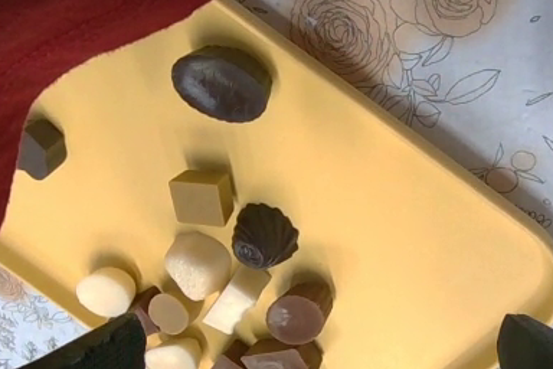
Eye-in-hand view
What would you say the width of the chocolate at (221, 79) is in mm? Digits only. 36
For the chocolate at (221, 79) and the yellow tray, which is farther from the camera? yellow tray
